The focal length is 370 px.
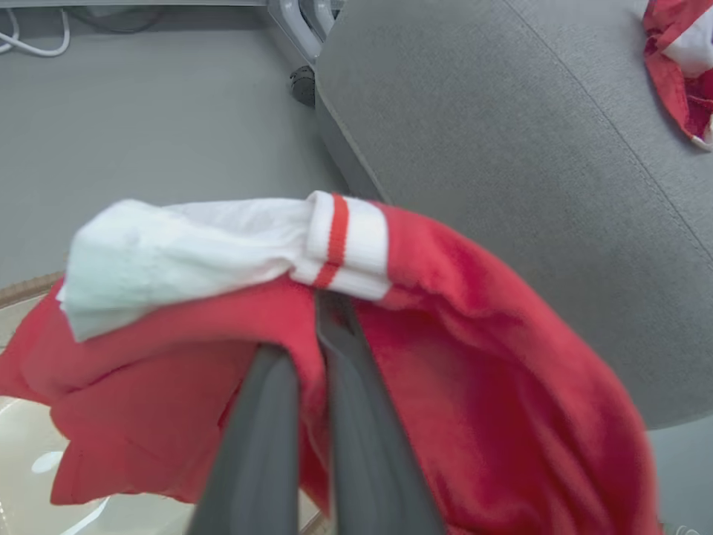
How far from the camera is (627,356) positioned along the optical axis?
0.304m

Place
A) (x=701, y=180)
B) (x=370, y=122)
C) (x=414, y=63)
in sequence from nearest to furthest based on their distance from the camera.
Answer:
1. (x=701, y=180)
2. (x=414, y=63)
3. (x=370, y=122)

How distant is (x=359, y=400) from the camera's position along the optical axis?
0.207 ft

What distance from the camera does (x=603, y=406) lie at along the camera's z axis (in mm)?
76

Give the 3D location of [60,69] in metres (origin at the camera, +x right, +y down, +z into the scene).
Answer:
(-0.410, -0.276, 0.445)

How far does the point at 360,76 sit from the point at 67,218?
1.251 feet

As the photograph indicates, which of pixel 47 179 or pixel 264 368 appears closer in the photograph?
pixel 264 368

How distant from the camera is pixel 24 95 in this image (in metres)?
0.408

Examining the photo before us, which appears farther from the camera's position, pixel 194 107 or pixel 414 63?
pixel 194 107

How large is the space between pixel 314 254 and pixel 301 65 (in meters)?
0.667

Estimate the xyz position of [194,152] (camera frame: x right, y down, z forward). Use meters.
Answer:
(-0.231, -0.165, 0.494)

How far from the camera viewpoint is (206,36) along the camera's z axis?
1.952 ft

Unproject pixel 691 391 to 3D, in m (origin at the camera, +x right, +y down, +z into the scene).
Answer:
(0.260, 0.097, 0.293)

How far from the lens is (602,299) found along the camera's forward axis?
306mm

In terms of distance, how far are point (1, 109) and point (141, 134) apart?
0.164 meters

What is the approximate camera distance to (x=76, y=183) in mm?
400

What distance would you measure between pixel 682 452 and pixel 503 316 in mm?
922

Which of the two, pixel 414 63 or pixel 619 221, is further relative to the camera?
pixel 414 63

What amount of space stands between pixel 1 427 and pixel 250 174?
40.2 cm

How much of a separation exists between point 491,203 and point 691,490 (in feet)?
2.479

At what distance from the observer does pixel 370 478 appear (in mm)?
54

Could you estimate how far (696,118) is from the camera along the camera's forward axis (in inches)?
11.52

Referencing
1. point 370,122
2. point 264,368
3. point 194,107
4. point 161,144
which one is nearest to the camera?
point 264,368
